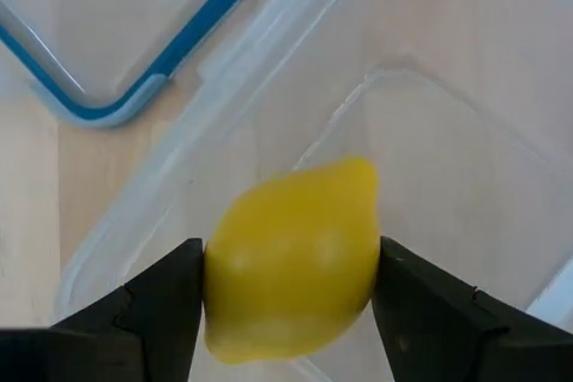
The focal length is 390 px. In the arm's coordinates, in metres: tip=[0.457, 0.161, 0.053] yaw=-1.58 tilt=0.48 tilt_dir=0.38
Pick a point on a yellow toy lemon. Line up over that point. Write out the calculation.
Yellow toy lemon: at (293, 246)
Where the gripper would land: (288, 257)
Error right in the picture ≈ 0.004 m
Error up in the picture ≈ 0.005 m
Picture right, in the arm's axes = (cos(yaw), sin(yaw)) = (cos(-1.58), sin(-1.58)) = (-0.009, -1.000)
Picture up, in the arm's axes = (-sin(yaw), cos(yaw)) = (1.000, -0.009)
Move = error right × picture right + error up × picture up = 0.004 × (-0.009, -1.000) + 0.005 × (1.000, -0.009) = (0.005, -0.004) m
New position = tip + move = (0.457, 0.161) + (0.005, -0.004) = (0.462, 0.157) m
Length of the move = √(0.005² + (-0.004)²) = 0.006 m
Lined up to begin with (within 0.02 m)? 0.006 < 0.02, so yes
